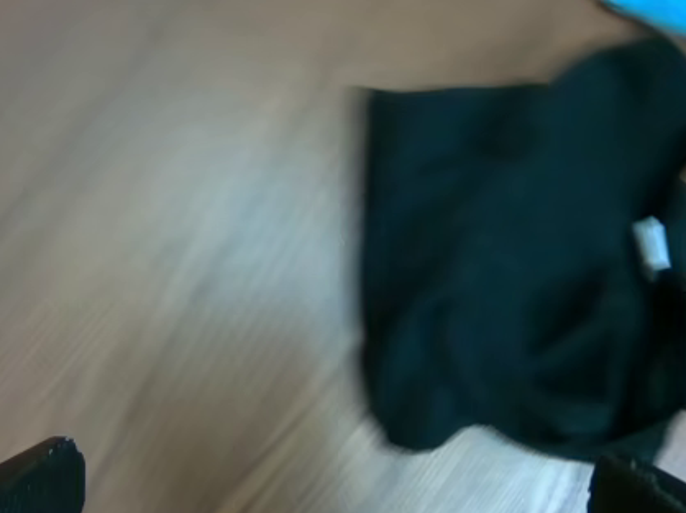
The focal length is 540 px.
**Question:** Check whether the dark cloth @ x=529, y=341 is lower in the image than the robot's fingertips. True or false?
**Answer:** False.

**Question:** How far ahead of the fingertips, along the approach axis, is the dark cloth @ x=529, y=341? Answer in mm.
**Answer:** Roughly 200 millimetres.

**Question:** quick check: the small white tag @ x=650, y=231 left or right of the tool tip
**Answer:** Right.

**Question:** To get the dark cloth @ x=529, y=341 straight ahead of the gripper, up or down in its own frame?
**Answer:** Down.

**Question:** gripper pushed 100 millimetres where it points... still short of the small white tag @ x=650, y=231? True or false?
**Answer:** True.

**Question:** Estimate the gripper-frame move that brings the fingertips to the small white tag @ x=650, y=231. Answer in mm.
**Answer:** Right: 192 millimetres; down: 45 millimetres; forward: 237 millimetres.

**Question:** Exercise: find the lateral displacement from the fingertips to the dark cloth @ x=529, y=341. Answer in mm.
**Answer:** Right: 114 millimetres.

